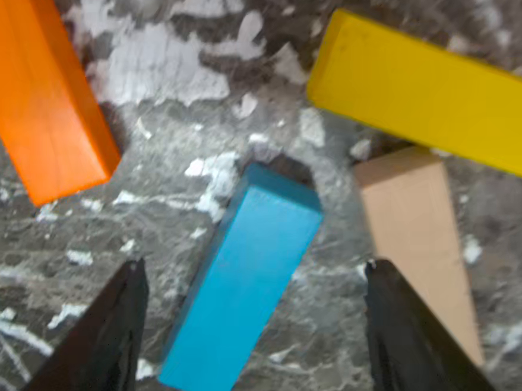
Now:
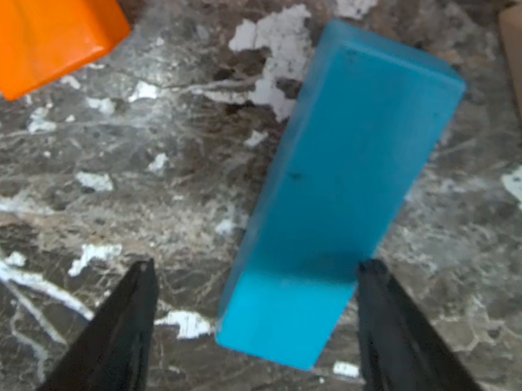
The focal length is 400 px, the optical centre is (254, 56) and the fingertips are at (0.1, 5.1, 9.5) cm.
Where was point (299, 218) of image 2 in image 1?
[222, 291]
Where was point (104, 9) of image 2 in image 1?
[107, 149]
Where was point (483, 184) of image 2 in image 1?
[345, 270]
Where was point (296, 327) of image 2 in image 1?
[217, 367]
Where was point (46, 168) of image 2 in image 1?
[44, 246]
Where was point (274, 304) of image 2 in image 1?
[203, 350]
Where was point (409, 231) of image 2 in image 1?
[298, 300]
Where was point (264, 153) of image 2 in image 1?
[202, 243]
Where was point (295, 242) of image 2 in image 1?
[218, 308]
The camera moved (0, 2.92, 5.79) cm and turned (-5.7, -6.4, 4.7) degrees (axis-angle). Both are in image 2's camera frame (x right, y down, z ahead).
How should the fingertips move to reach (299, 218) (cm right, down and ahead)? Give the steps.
In image 1: (222, 291)
Lens distortion: small, but non-square pixels can throw off triangulation
Depth by eye ≈ 9.1 cm
Right of the camera ≈ 1.0 cm
Down from the camera ≈ 3.4 cm
Offset = (right, down, depth) − fingertips = (1.0, 3.4, 9.1) − (0.1, 5.1, 9.5) = (0.9, -1.7, -0.4) cm
Between the fingers? maybe
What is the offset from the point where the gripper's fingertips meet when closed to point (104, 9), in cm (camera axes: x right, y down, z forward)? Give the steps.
In image 1: (107, 149)
Lens distortion: small, but non-square pixels can throw off triangulation
Depth by eye ≈ 8.8 cm
Right of the camera = (x − centre x) × depth ÷ focal length = (104 − 254) × 8.8 ÷ 400 = -3.3 cm
Down from the camera = (y − centre y) × depth ÷ focal length = (9 − 56) × 8.8 ÷ 400 = -1.0 cm
Offset = (right, down, depth) − fingertips = (-3.3, -1.0, 8.8) − (0.1, 5.1, 9.5) = (-3.4, -6.1, -0.7) cm
Between the fingers? no
